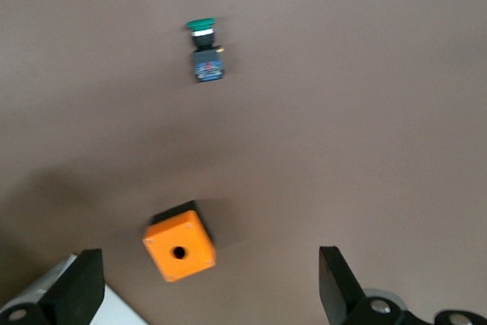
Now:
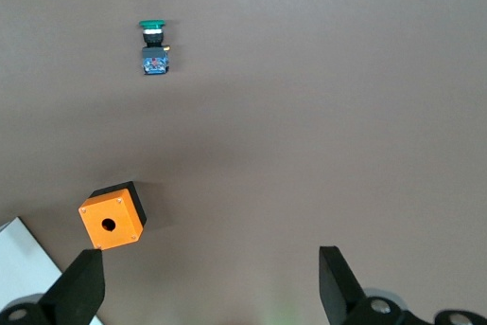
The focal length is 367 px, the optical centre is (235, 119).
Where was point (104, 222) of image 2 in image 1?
[174, 250]
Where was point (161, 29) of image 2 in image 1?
[211, 29]
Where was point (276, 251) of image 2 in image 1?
[357, 253]
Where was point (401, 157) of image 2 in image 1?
out of view
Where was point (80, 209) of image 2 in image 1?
[146, 240]
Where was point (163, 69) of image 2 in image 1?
[218, 74]
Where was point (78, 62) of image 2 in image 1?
[121, 77]
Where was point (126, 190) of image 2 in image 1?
[192, 213]
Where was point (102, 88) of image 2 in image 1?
[150, 103]
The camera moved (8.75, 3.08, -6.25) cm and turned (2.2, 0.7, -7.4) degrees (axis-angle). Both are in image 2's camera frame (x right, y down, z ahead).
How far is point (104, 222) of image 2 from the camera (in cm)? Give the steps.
Same point in image 1: (174, 250)
Lens distortion: small
Without the rotation = (174, 250) rotated by (-2.2, -0.7, 7.4) degrees = (151, 257)
Parallax in x = 151 - 104 = 47 px
Pixels from centre = 151 - 235 = -84 px
Depth = (focal length * move right - pixels from centre * move ahead) / parallax = (367 * 8.75 - (-84) * (-6.25)) / 47 = (3211.25 - 525) / 47 = 2686.25 / 47 = 57.2 cm
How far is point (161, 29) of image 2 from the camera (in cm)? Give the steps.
Same point in image 1: (211, 29)
Lens distortion: small
Without the rotation = (211, 29) rotated by (-2.2, -0.7, 7.4) degrees = (218, 41)
Parallax in x = 218 - 161 = 57 px
Pixels from centre = 218 - 235 = -17 px
Depth = (focal length * move right - pixels from centre * move ahead) / parallax = (367 * 8.75 - (-17) * (-6.25)) / 57 = (3211.25 - 106.25) / 57 = 3105 / 57 = 54.5 cm
